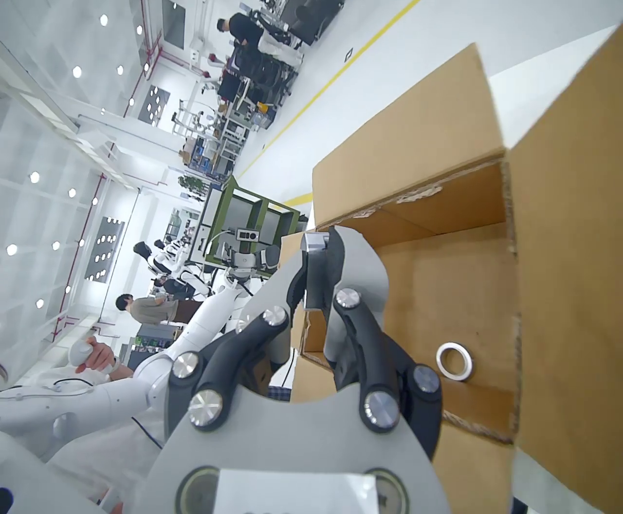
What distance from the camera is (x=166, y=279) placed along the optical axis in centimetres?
312.2

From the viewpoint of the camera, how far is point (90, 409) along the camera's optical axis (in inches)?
15.83

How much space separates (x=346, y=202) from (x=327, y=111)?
2.486 metres

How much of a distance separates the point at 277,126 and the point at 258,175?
2.893 feet

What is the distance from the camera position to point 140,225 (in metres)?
5.901

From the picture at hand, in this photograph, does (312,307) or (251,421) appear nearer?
(251,421)

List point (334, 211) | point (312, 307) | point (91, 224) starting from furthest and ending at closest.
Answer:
point (91, 224)
point (334, 211)
point (312, 307)

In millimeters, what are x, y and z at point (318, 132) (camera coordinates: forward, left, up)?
(2481, -184, 1215)

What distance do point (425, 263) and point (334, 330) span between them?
0.363 meters

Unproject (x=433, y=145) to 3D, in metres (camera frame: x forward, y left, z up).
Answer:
(0.243, -0.144, 0.108)

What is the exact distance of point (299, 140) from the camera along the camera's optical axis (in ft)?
9.492

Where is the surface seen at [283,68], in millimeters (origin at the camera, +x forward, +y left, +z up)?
(3764, 290, 2933)

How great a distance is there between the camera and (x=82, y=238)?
5.574 metres

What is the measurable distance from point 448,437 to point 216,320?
58.1cm

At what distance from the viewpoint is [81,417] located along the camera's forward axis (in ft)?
1.258

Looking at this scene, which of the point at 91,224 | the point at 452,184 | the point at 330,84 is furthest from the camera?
the point at 91,224

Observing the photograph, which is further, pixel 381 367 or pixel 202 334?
pixel 202 334

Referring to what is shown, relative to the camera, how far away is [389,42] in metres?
1.795

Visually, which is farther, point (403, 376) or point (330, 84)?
point (330, 84)

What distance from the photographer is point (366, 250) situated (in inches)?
4.15

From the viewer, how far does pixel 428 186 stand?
0.257 meters

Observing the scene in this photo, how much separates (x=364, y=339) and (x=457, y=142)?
240mm

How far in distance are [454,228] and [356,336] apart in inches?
14.00
